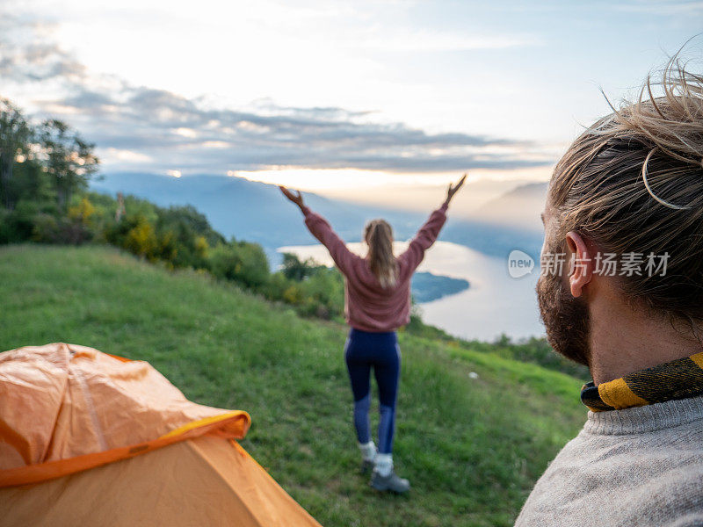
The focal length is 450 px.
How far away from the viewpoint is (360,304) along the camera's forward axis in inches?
139

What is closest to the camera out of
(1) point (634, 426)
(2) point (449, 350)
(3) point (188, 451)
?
(1) point (634, 426)

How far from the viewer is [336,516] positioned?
131 inches

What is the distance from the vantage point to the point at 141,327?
7.14m

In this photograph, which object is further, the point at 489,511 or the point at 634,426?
the point at 489,511

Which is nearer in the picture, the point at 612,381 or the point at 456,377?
the point at 612,381

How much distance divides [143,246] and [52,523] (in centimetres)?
1740

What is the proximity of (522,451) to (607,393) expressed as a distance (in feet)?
14.3

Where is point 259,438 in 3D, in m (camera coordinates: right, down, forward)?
(-0.88, 1.68, 4.35)

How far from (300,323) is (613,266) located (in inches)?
336

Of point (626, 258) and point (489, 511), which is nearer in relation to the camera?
point (626, 258)

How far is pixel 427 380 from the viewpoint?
5.80 m

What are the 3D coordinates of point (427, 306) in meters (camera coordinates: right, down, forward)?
(6.94, 3.97, 41.34)

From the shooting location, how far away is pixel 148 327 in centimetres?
714

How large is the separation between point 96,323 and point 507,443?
245 inches

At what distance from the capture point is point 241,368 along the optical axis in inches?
236

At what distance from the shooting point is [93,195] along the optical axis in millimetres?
40906

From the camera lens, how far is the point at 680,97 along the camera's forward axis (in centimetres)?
83

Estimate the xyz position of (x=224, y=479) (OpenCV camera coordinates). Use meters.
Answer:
(-0.58, 0.98, 2.06)

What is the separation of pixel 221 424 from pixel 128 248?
17479 millimetres

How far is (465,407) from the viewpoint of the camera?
5391mm

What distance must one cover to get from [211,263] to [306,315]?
8096 mm

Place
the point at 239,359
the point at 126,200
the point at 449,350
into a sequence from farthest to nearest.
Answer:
the point at 126,200 → the point at 449,350 → the point at 239,359
